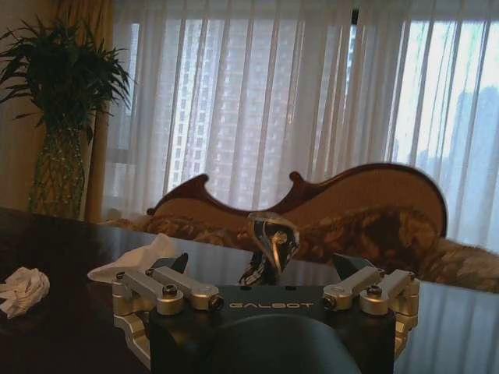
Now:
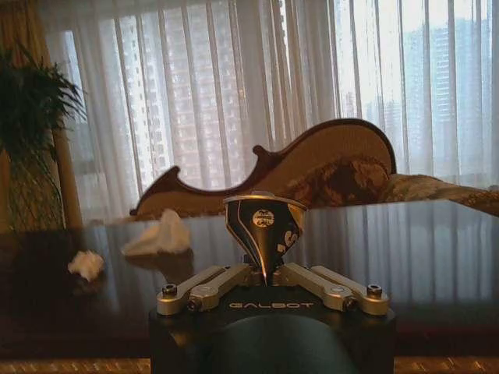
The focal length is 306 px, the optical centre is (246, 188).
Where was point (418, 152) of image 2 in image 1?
[471, 219]
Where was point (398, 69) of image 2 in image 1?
[465, 124]
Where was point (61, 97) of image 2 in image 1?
[112, 81]
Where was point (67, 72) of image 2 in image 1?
[124, 61]
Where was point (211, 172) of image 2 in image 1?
[241, 188]
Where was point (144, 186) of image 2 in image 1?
[171, 187]
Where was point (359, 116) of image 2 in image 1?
[412, 165]
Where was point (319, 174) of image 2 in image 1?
[358, 218]
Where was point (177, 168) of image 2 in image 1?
[206, 177]
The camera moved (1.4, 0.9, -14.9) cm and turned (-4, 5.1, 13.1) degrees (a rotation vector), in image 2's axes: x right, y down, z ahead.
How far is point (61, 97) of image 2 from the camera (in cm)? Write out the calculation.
Same point in image 1: (112, 81)
Lens distortion: small
With the camera's turn undone = (112, 81) rotated by (4, -5.1, -13.1) degrees = (49, 90)
Parallax in x = 49 − 61 = -12 px
Pixels from centre = 49 − 246 = -197 px
Depth = (focal length × move right − pixels from centre × move ahead) / parallax = (306 × 1.4 − (-197) × (-14.9)) / (-12) = (428.4 − 2935.3) / (-12) = -2506.9 / (-12) = 208.9 cm
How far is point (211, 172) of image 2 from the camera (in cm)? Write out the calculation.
Same point in image 1: (241, 188)
Lens distortion: small
With the camera's turn undone = (241, 188) rotated by (4, -5.1, -13.1) degrees = (212, 171)
Parallax in x = 212 − 211 = 1 px, too small to triangulate
Depth ≈ 254.3 cm
